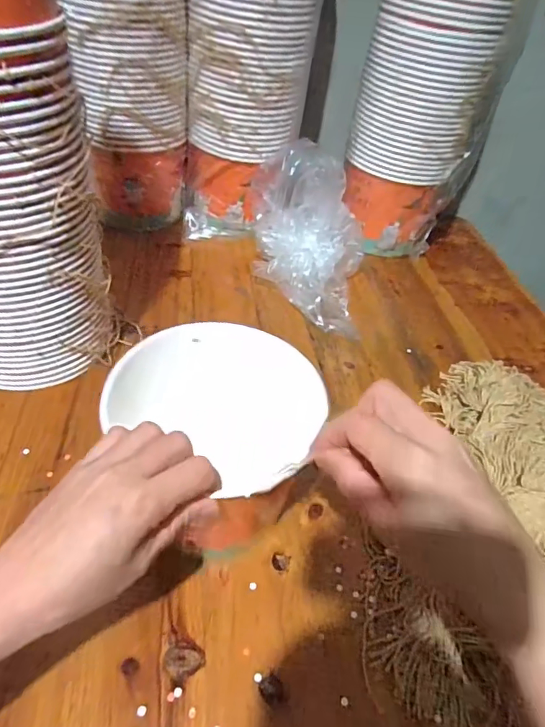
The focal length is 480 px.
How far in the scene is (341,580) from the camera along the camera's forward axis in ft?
1.318

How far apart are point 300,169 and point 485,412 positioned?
38.1cm

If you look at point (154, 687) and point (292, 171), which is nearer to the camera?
point (154, 687)

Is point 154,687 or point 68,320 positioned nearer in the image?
point 154,687

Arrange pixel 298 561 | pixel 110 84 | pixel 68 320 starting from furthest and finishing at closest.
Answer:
1. pixel 110 84
2. pixel 68 320
3. pixel 298 561

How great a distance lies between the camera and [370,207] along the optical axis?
755 mm

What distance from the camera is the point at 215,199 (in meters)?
0.738

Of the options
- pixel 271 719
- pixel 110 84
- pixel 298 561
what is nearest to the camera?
pixel 271 719

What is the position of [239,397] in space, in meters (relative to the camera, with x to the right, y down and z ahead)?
(-0.026, 0.027, 0.370)

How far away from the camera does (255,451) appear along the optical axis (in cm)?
33.4

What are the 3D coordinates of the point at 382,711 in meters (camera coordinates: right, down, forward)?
(0.077, 0.245, 0.335)

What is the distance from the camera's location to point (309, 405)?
0.364m

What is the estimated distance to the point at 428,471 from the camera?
23.0 centimetres

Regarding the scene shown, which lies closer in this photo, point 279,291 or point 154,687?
point 154,687

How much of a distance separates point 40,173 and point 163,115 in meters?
0.333

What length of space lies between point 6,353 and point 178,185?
390 millimetres

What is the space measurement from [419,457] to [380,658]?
214 millimetres

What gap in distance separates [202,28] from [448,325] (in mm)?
504

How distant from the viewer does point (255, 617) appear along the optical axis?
37.3cm

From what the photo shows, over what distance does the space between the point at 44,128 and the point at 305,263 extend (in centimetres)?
36.1

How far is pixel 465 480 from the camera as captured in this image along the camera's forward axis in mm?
232

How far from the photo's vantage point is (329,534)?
0.431 metres

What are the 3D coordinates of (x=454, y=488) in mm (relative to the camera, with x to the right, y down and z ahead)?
(87, 60, 227)
